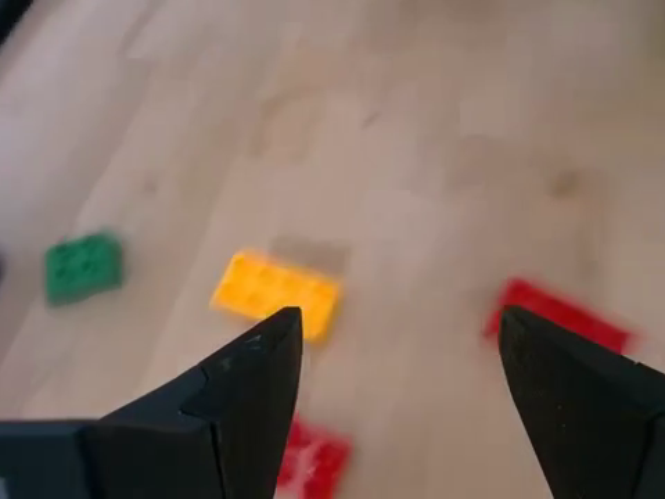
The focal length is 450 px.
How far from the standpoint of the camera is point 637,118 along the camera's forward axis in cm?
27.0

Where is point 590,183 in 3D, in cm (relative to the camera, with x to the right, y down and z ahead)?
(15.4, -3.9, 25.8)

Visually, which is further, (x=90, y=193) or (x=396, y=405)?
(x=90, y=193)

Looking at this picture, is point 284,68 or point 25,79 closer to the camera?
point 284,68

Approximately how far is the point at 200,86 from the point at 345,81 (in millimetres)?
110

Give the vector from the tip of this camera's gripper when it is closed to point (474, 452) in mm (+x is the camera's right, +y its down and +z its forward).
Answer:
(53, 79, 105)

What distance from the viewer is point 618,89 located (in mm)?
280

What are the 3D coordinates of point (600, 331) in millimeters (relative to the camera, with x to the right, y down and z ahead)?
(129, 40, 207)

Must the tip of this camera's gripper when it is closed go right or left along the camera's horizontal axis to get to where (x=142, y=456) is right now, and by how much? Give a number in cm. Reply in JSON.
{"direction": "left", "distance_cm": 3.5}

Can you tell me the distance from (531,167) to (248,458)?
253 millimetres

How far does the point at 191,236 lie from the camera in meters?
0.29

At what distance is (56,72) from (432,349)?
0.36 m

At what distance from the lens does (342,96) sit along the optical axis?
315 mm

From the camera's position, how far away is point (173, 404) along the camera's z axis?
2.50 inches

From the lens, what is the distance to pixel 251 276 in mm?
249

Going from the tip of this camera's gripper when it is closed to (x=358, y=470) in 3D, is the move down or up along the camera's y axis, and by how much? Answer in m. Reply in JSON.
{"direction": "down", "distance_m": 0.089}

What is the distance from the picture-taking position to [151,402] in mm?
65

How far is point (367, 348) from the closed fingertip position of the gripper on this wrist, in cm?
13.8

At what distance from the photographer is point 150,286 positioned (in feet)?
0.92

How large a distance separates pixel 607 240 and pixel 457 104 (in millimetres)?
127

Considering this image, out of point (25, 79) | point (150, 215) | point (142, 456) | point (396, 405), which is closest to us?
point (142, 456)

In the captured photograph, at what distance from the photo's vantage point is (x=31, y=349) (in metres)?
0.28

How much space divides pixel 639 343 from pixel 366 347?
141mm

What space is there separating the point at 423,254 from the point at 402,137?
0.08 m

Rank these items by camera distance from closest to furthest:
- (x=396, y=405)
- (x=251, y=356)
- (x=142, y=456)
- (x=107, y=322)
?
(x=142, y=456) < (x=251, y=356) < (x=396, y=405) < (x=107, y=322)

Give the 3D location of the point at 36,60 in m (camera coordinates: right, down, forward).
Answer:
(-0.242, -0.155, 0.381)

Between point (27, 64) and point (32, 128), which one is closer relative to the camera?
point (32, 128)
